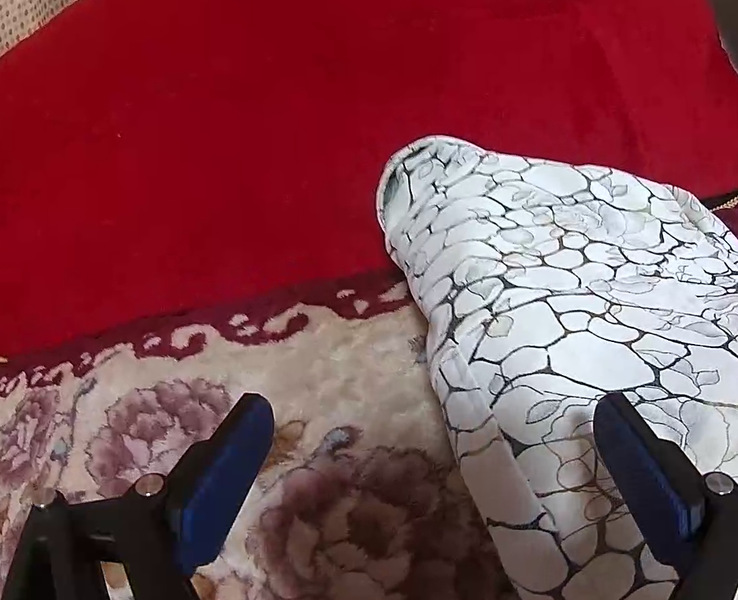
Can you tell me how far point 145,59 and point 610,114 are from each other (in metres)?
0.650

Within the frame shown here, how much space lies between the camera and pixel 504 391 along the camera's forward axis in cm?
15.8

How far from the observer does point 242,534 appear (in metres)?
0.214

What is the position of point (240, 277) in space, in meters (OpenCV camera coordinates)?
(-0.151, -0.025, 0.467)

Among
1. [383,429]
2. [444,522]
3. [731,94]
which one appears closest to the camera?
[444,522]

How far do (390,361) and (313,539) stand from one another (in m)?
0.133

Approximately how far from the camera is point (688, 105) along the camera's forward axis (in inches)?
16.24

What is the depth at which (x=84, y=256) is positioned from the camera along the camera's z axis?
0.483 metres

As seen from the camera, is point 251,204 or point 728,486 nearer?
point 728,486

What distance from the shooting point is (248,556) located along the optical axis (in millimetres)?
203

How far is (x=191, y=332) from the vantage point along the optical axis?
1.297ft

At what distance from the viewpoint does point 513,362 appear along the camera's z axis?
165 millimetres

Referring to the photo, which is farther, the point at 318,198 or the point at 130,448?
the point at 318,198

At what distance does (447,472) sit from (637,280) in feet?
0.485

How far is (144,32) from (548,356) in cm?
66.2

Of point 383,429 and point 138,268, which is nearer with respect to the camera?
point 383,429

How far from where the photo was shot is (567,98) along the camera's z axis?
428 millimetres

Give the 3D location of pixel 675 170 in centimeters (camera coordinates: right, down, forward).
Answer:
(40.4, -17.2, 42.2)

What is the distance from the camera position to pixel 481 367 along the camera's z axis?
0.569 feet

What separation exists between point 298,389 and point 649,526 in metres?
0.252

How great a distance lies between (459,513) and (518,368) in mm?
88

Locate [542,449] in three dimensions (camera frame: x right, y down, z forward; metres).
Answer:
(0.060, 0.055, 0.132)

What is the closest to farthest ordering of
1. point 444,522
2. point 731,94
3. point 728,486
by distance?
point 728,486
point 444,522
point 731,94
